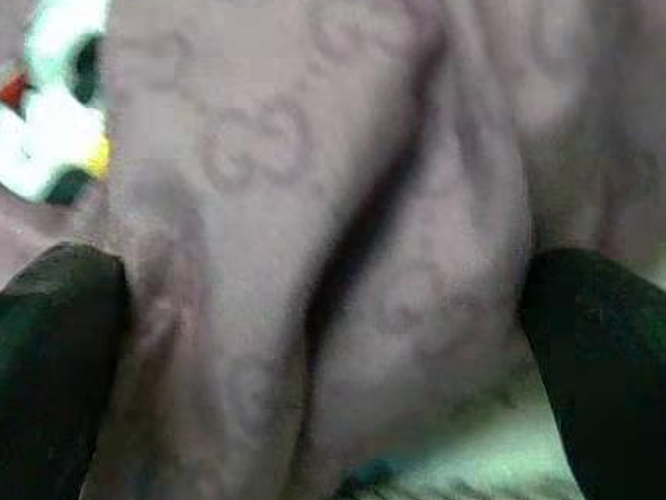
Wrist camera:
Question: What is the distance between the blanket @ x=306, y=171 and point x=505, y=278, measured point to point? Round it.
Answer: 3 cm

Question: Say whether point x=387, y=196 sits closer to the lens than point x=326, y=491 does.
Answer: yes

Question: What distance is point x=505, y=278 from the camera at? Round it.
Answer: 9 cm

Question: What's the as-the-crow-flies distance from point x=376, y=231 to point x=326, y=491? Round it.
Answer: 5 cm

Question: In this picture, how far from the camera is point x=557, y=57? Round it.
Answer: 8 cm

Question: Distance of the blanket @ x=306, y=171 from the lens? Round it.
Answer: 8 cm

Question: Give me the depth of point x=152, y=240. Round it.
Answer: 9 cm

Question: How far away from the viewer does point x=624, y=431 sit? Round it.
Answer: 8 cm

